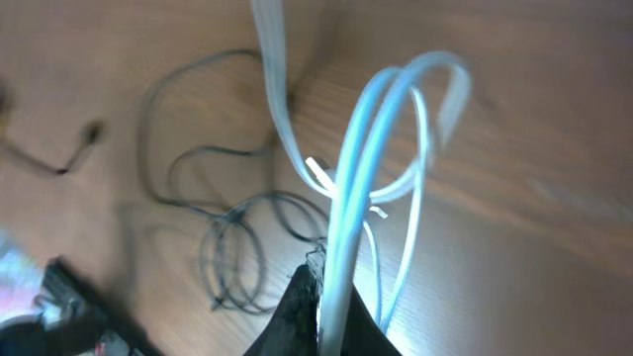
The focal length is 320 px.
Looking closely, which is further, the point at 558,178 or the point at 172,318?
the point at 172,318

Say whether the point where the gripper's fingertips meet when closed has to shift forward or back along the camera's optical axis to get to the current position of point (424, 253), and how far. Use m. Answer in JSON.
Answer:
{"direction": "forward", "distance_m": 0.241}

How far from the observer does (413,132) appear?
0.346 m

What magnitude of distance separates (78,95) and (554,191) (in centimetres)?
80.4

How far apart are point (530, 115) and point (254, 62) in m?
0.337

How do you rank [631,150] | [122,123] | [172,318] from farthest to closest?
[122,123], [172,318], [631,150]

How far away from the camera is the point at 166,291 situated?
1.678ft

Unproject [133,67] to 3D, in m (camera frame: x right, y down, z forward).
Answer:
(-0.323, -0.195, 0.570)

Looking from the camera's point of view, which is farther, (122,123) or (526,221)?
(122,123)

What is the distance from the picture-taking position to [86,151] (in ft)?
2.060

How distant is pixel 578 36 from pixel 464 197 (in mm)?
173

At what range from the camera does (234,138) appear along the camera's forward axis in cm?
45.8

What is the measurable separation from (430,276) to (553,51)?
243mm

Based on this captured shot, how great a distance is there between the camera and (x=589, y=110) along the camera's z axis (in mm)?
278

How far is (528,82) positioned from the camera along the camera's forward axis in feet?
0.983

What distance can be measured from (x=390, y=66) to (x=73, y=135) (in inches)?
25.46

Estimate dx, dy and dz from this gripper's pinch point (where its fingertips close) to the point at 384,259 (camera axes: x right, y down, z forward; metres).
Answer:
(0.079, 0.057, 0.260)

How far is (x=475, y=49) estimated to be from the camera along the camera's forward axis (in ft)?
1.056

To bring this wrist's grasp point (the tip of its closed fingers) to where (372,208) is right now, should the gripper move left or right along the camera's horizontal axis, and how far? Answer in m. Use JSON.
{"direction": "right", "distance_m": 0.067}

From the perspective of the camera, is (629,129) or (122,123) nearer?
(629,129)

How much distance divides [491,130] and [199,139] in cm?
39.0

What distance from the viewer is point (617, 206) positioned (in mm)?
268

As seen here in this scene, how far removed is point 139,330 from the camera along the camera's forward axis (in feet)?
1.766

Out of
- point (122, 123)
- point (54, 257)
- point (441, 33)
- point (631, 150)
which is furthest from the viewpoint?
point (54, 257)

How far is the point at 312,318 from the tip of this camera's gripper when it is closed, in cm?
2.5

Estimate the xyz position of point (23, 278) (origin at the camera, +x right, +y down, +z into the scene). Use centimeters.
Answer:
(-81.1, 28.4, 88.9)

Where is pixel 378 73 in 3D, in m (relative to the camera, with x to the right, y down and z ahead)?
(0.074, -0.118, 0.366)
